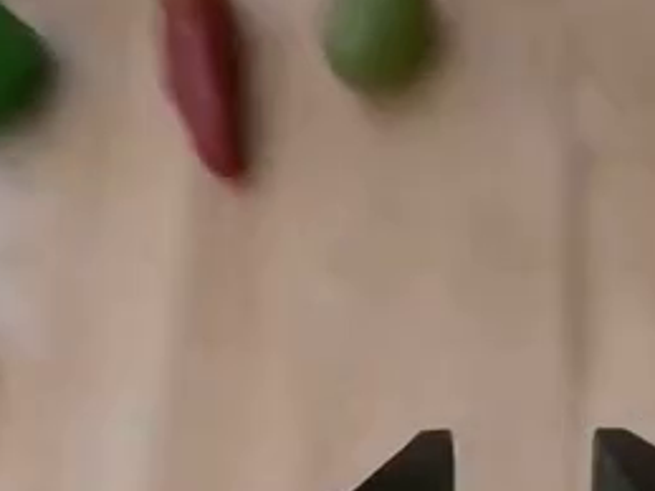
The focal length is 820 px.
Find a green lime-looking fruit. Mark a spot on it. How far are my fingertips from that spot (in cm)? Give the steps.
Where the fingertips would meet: pixel (522, 480), depth ≈ 11.0 cm
Green lime-looking fruit: pixel (380, 11), depth ≈ 35.9 cm
Forward = object depth − fingertip depth = 35.9 − 11.0 = 24.9 cm
Right of the fingertips ≈ -3.9 cm
Down from the fingertips ≈ -16.2 cm
Total distance = √(forward² + right² + down²) = √(24.9² + (-3.9)² + (-16.2)²) = 30.0 cm
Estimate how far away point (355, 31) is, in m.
0.362
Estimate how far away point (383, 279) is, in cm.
36.3
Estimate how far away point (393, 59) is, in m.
0.367
